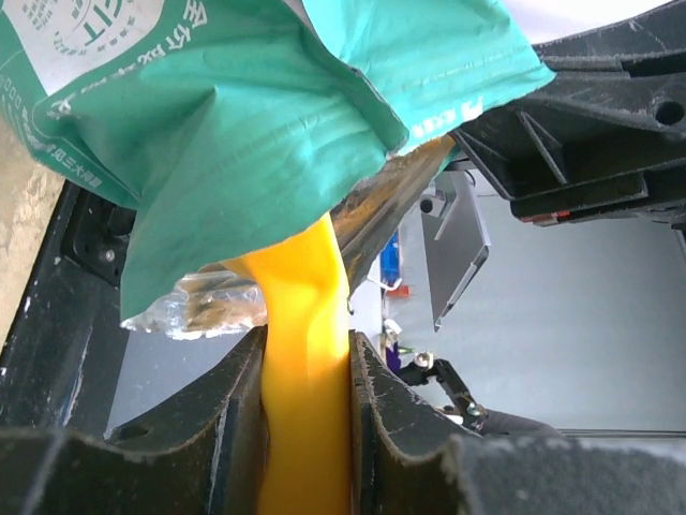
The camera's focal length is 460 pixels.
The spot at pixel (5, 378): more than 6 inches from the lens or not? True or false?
True.
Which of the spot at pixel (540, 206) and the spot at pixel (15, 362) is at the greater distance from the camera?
spot at pixel (15, 362)
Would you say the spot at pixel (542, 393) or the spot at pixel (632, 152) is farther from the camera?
spot at pixel (542, 393)
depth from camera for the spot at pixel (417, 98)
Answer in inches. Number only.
4.9
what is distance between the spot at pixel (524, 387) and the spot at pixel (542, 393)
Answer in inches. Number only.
4.3
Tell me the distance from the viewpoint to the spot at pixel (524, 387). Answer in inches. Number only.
112.4
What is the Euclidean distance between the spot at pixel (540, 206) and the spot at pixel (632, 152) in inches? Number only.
1.5
